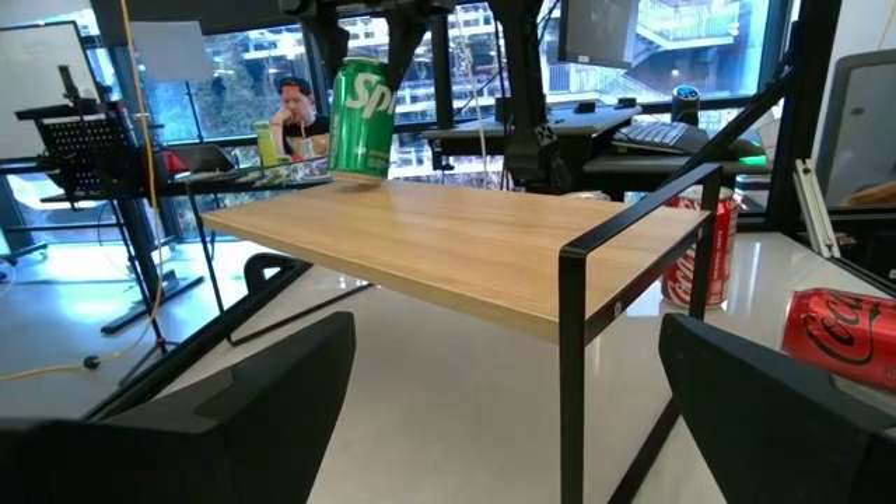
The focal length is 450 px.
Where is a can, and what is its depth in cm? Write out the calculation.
Pixel: (361, 125)
Opposite edges: (358, 180), (367, 59)
Size in pixels = √((367 − 358)² + (180 − 59)²) = 121 px
Physical size ≈ 12.0 cm
Depth = focal length × physical size ÷ size in pixels = 450 × 12.0 ÷ 121 = 44.6 cm
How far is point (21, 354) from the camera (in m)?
2.255
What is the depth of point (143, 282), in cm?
249.8
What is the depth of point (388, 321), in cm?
52.8
